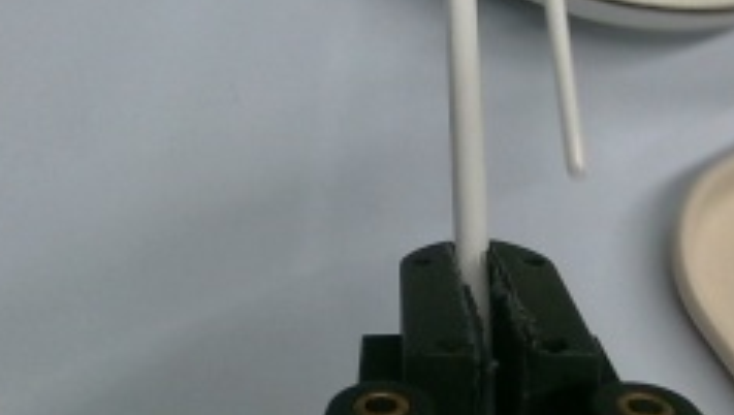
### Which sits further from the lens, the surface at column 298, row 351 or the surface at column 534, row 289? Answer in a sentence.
In this photo, of the surface at column 534, row 289 and the surface at column 298, row 351, the more distant one is the surface at column 298, row 351.

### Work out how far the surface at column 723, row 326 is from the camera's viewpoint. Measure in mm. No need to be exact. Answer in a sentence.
The distance from the camera to the surface at column 723, row 326 comes out to 167 mm.

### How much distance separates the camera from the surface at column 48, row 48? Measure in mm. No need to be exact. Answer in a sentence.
The z-distance from the camera to the surface at column 48, row 48 is 212 mm.

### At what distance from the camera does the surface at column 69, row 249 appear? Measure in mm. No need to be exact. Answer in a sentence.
The camera is separated from the surface at column 69, row 249 by 181 mm.

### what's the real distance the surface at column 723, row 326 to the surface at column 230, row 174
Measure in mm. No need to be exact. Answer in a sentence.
In the real scene, the surface at column 723, row 326 and the surface at column 230, row 174 are separated by 139 mm, point to point.

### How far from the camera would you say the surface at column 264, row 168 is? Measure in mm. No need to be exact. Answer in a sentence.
The distance from the camera to the surface at column 264, row 168 comes out to 193 mm.

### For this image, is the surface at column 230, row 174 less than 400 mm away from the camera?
yep

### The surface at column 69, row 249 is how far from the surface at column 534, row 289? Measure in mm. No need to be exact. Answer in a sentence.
Going straight from the surface at column 534, row 289 to the surface at column 69, row 249 covers 135 mm.

